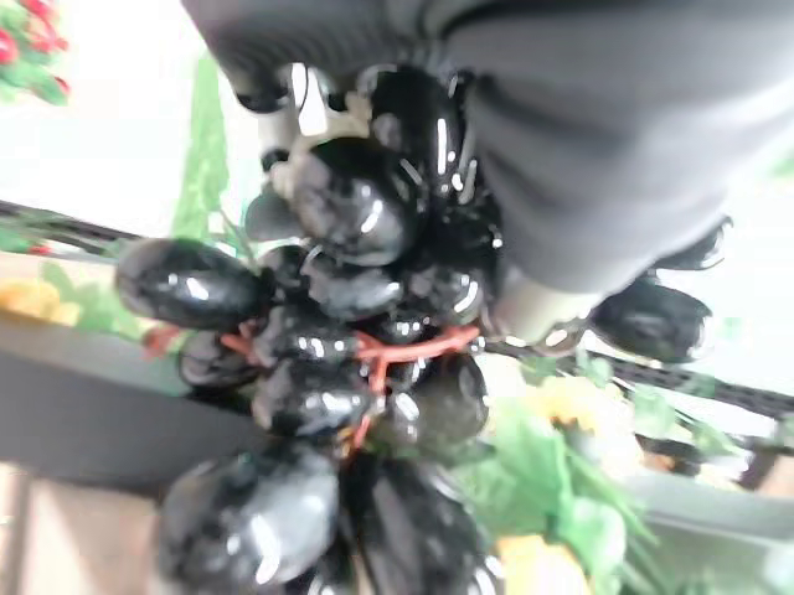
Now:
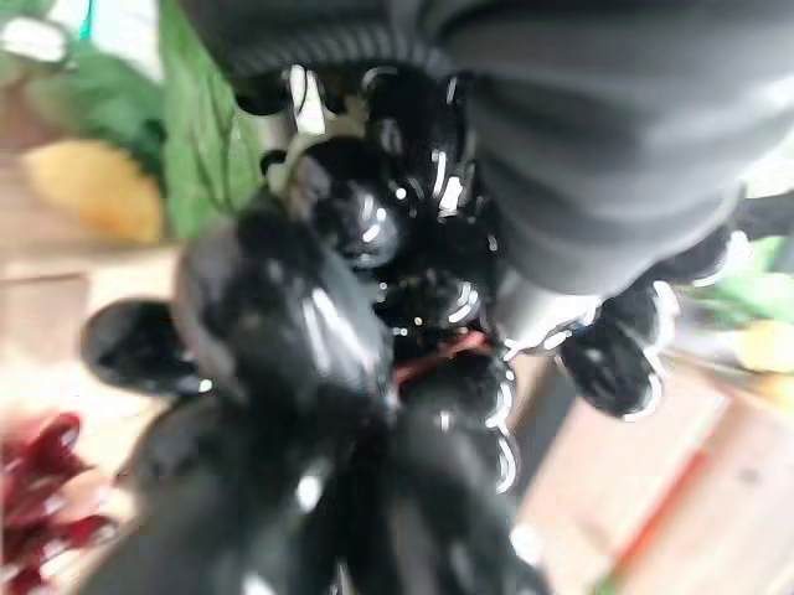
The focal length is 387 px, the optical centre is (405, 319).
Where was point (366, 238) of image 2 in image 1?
moved
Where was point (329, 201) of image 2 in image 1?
moved
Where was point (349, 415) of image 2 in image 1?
moved
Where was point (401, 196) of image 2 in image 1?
moved
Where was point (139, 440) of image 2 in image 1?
moved
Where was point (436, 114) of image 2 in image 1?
moved
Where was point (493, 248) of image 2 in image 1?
moved
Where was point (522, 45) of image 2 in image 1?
on the gripper
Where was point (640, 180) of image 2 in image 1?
on the gripper
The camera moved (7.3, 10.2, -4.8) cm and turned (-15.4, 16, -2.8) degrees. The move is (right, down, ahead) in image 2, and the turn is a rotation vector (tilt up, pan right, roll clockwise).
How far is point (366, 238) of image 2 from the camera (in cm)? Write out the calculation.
Match in image 1: it moved, so can't triangulate
Estimated depth: about 7.5 cm
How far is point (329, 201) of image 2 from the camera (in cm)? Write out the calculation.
Match in image 1: it moved, so can't triangulate
Estimated depth: about 7.2 cm
